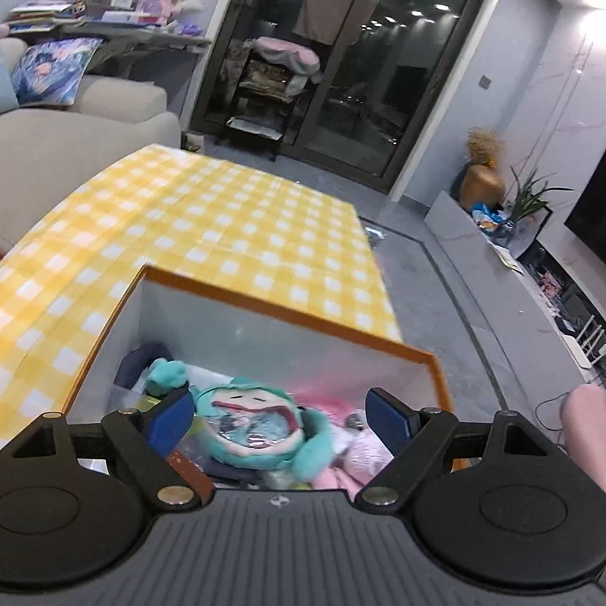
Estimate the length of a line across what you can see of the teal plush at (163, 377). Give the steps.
Actual span ≈ 3.2 cm
Edge pixels: (147, 375), (186, 382)
Apparent span = √((186 − 147)² + (382 − 375)²) = 40 px
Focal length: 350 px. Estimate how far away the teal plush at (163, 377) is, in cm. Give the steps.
Depth = focal length × actual span ÷ apparent span = 350 × 3.2 ÷ 40 = 28.0 cm
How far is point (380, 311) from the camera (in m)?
0.55
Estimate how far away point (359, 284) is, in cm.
58.7
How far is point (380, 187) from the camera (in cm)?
253.8
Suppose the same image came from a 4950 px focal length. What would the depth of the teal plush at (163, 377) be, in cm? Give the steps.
Depth = focal length × actual span ÷ apparent span = 4950 × 3.2 ÷ 40 = 396.0 cm
